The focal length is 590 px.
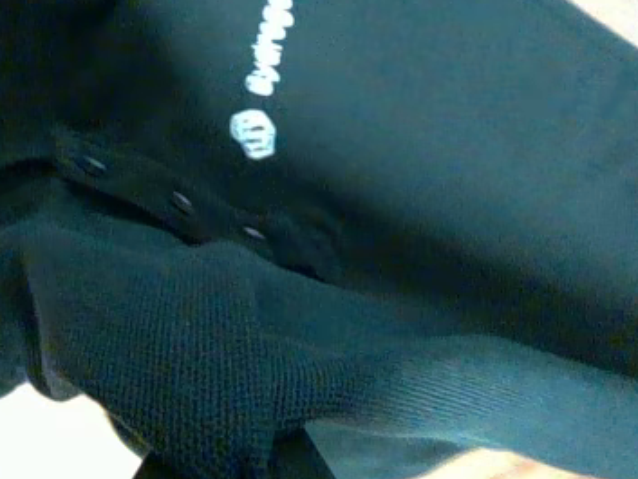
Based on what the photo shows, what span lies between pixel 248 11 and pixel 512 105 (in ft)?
0.70

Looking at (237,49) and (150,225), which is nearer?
(150,225)

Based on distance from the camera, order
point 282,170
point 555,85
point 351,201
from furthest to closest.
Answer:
1. point 555,85
2. point 351,201
3. point 282,170

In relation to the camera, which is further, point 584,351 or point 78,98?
point 584,351

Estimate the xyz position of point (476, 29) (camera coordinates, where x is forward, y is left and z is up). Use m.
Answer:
(0.391, -0.100, 0.136)

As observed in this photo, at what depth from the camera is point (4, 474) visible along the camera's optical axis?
211 millimetres

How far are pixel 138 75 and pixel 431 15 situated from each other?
19.9cm

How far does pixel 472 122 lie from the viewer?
0.39 meters

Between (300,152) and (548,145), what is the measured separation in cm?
22.2

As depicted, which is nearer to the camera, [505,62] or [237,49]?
[237,49]

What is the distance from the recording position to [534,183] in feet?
1.41

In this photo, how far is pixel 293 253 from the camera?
0.28m

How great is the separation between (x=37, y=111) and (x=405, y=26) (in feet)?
0.73

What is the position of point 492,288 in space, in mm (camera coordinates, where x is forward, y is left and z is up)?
(399, -109, -31)

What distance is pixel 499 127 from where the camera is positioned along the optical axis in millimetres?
405

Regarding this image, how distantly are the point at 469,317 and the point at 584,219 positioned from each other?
0.15m

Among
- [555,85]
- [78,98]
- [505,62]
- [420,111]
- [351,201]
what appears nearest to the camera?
[78,98]

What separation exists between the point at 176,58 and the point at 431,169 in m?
0.17

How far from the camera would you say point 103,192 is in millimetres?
220

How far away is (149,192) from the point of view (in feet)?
0.76

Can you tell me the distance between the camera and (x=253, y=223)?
27.1cm

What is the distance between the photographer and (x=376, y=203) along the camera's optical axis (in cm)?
33.3

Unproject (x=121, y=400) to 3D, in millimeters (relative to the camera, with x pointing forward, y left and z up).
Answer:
(81, 28, -23)
